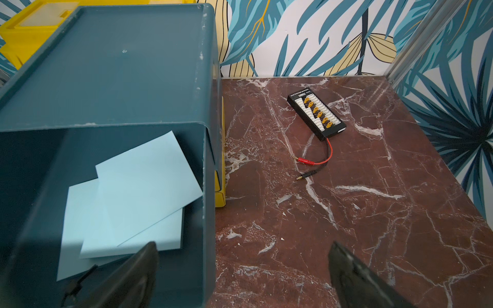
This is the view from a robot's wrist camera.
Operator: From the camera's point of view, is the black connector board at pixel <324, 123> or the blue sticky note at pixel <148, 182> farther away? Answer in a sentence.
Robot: The black connector board is deeper.
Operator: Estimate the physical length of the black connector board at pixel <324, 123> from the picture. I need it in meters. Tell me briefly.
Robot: Roughly 0.143 m.
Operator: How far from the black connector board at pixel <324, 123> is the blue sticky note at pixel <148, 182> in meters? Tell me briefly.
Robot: Roughly 0.386 m in a straight line.
